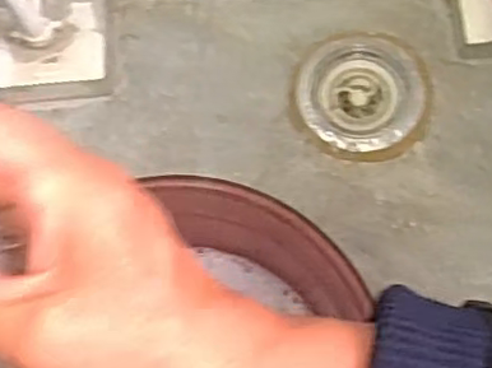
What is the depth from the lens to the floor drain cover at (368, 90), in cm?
74.1
